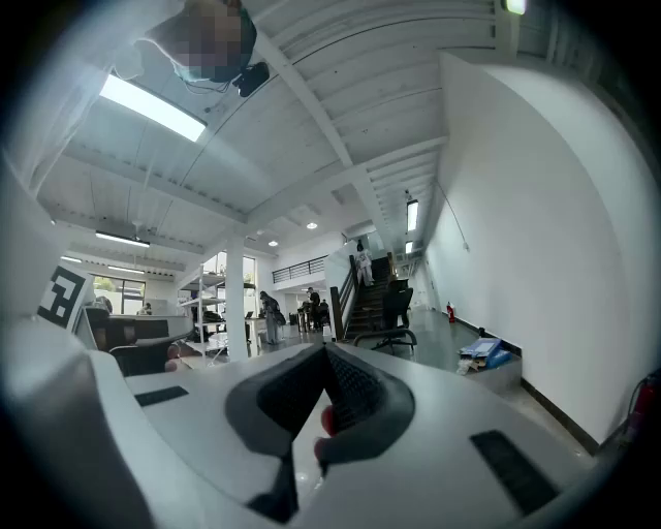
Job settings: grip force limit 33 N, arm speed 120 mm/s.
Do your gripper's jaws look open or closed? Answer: The jaws look partly open, with a gap between them.
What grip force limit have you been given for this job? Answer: 33 N
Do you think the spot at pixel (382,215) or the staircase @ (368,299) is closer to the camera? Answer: The spot at pixel (382,215) is closer to the camera.
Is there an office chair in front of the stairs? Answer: Yes, a dark office chair stands in front of the stairs.
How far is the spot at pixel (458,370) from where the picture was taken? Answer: It's about 1.07 m away.
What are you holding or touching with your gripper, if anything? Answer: Something small and red, partly hidden
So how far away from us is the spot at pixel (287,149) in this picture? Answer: Depth: 1.51 m.
